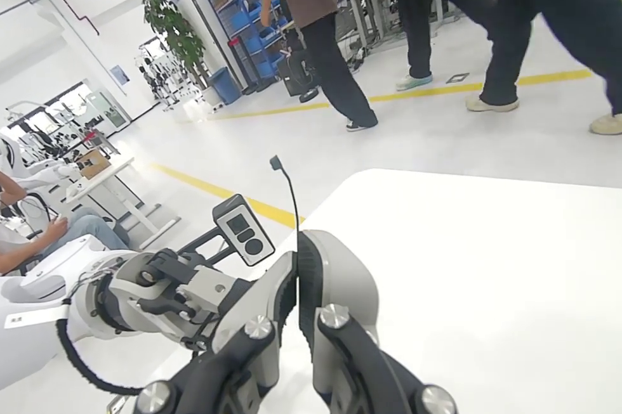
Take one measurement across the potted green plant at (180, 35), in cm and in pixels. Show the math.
Real size ≈ 50.5 cm
Edges: (167, 46), (192, 27)
Apparent size = √((192 - 167)² + (46 - 27)²) = 31 px
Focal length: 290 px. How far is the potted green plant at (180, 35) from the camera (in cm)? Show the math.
Distance = focal length · real size / apparent size = 290 · 50.5 / 31 = 472.4 cm
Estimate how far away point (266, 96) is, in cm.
444.8
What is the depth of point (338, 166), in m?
2.052
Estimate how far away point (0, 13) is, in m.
4.386
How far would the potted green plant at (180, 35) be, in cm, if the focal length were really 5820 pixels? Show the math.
Distance = focal length · real size / apparent size = 5820 · 50.5 / 31 = 9481.0 cm
